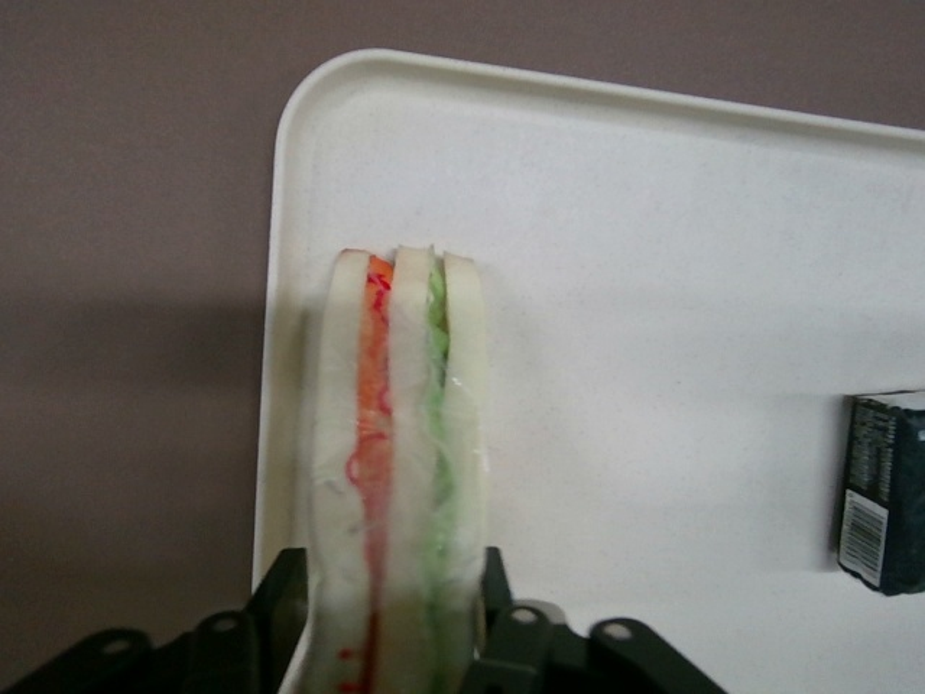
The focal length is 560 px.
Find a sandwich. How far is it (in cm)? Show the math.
Pixel: (403, 461)
Edges: (308, 466), (484, 481)
Span in pixels = √((484 − 308)² + (481 − 466)²) = 177 px
Real span ≈ 4.5 cm
Depth = focal length × real span ÷ span in pixels = 560 × 4.5 ÷ 177 = 14.2 cm
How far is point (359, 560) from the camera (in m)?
0.135
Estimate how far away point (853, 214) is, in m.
0.211
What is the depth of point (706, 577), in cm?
23.1
